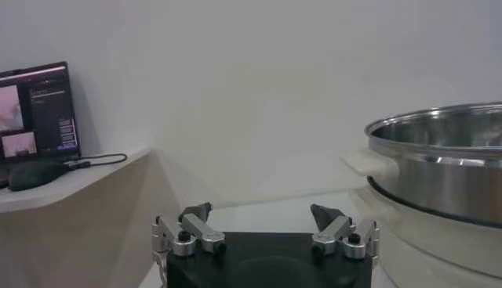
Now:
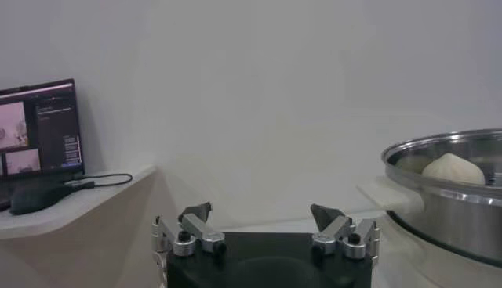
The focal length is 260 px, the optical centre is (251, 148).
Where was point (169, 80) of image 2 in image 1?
[161, 62]
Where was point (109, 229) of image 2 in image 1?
[107, 210]
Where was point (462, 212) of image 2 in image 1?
[435, 174]
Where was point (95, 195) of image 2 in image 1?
[91, 173]
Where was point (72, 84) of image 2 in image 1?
[65, 67]
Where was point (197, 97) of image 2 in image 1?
[190, 79]
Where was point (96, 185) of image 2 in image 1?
[91, 164]
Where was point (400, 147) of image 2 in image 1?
[384, 122]
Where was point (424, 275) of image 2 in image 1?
[401, 236]
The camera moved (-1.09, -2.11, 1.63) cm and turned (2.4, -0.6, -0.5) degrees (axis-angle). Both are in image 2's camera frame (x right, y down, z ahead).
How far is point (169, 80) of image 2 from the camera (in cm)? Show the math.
In image 1: (161, 62)
Lens distortion: small
With the camera's turn undone = (161, 62) rotated by (-2.4, 0.6, 0.5) degrees = (166, 73)
Parallax in y = 73 - 80 = -7 px, too small to triangulate
Depth by eye ≈ 65.1 cm
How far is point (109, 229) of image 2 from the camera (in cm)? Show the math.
In image 1: (107, 210)
Lens distortion: small
With the camera's turn undone = (107, 210) rotated by (-2.4, 0.6, 0.5) degrees = (108, 220)
Parallax in y = 220 - 229 = -9 px, too small to triangulate
Depth by eye ≈ 71.5 cm
